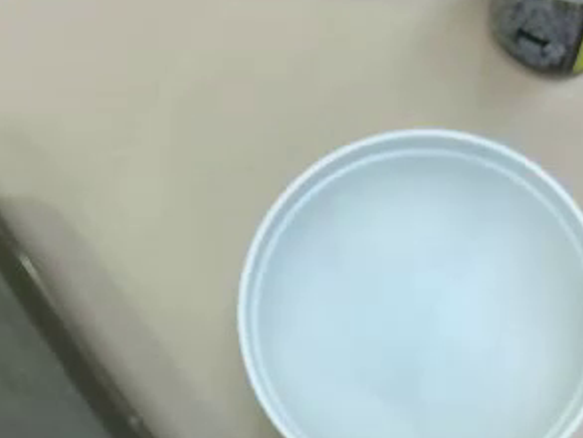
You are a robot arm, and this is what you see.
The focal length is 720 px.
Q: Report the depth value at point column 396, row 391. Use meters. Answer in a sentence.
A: From the lens, point column 396, row 391 is about 0.241m away.
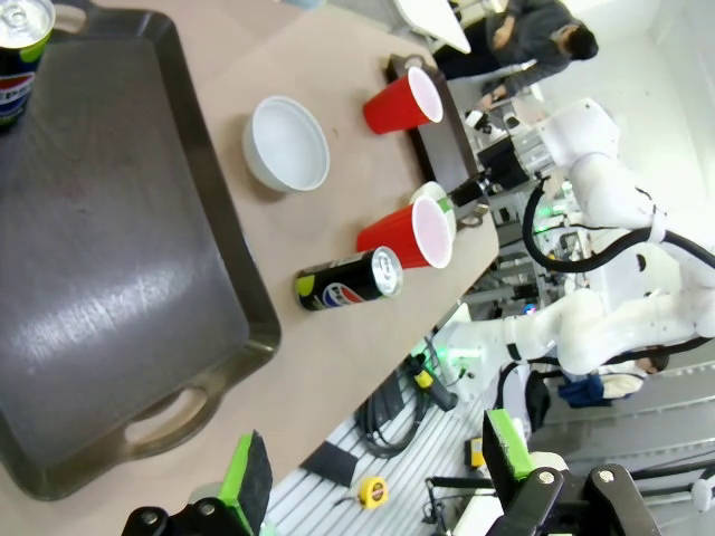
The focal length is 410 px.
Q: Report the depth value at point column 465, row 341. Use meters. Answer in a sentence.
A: From the lens, point column 465, row 341 is about 1.167m away.
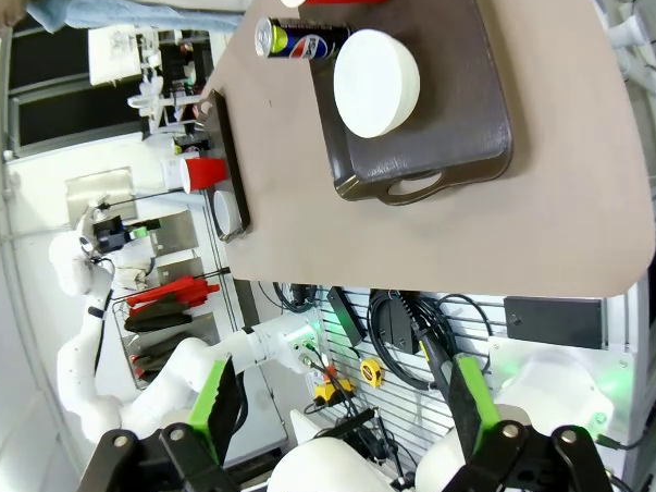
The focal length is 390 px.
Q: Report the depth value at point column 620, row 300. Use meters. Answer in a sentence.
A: From the lens, point column 620, row 300 is about 0.372m away.
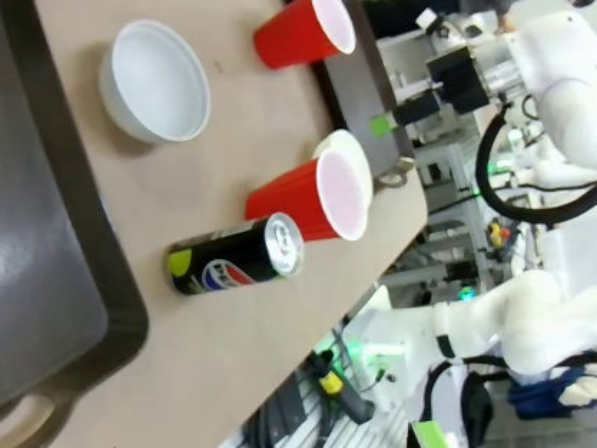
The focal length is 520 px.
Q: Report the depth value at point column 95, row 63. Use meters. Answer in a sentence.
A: From the lens, point column 95, row 63 is about 0.451m away.
